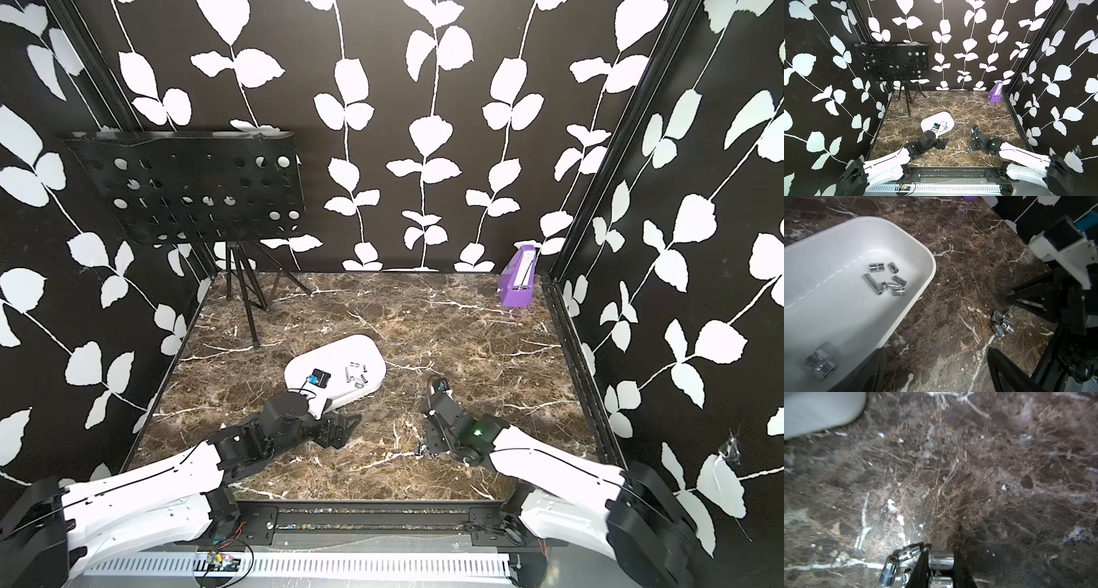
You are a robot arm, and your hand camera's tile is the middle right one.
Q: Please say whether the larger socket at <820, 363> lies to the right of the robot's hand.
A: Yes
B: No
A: B
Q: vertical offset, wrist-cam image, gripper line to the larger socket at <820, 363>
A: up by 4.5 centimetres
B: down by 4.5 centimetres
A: B
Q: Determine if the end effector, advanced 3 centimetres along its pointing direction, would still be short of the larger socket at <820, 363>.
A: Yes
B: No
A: B
